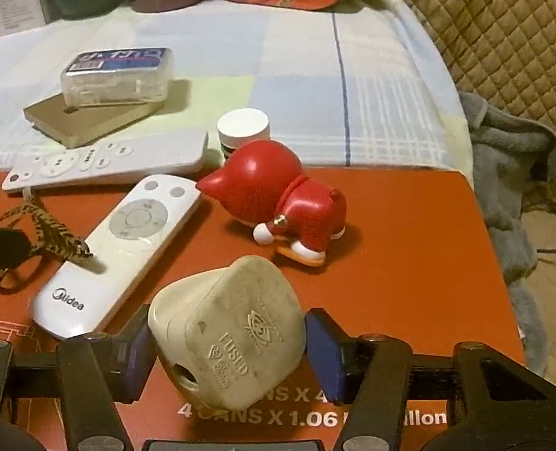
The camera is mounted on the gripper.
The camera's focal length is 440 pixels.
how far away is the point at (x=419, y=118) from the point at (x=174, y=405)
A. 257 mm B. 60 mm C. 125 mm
A.
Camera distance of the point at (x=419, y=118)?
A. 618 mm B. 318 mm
B.
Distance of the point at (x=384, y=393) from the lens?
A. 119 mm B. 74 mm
B.
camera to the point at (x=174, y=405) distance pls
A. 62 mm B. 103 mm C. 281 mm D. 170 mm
D.
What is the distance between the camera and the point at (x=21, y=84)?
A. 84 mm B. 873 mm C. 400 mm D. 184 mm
C.
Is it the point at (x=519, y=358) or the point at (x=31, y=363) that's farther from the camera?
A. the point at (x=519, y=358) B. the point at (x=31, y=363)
A.
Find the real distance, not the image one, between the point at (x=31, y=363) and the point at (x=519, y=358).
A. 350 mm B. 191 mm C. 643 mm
B.
